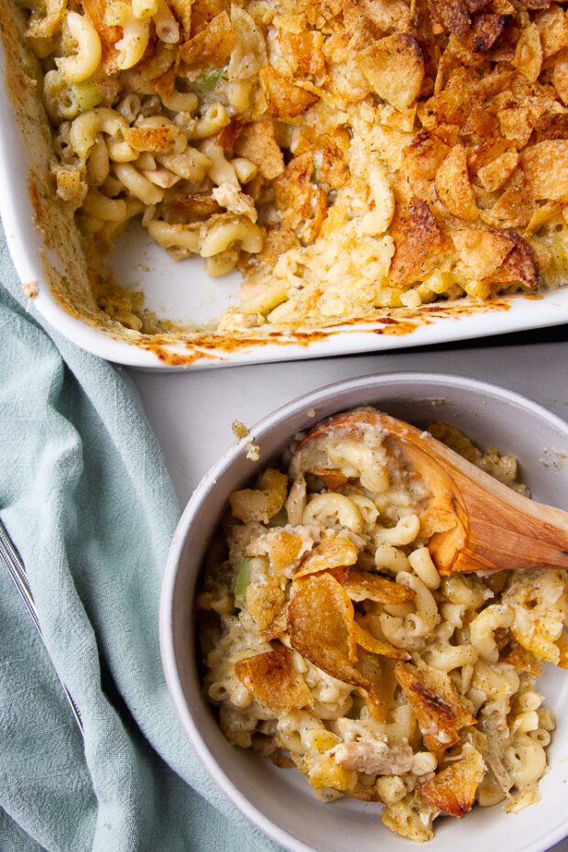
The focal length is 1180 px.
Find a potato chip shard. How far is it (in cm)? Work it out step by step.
Pixel: (332, 634)
Edge pixels: (299, 583), (377, 704)
Apparent span = √((377 − 299)² + (704 − 583)²) = 144 px
Real span ≈ 4.8 cm
Distance from the camera = focal length × real span ÷ apparent span = 1180 × 4.8 ÷ 144 = 39.3 cm
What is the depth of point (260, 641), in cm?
40.6
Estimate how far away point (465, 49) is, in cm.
41.9
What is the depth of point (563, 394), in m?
0.450
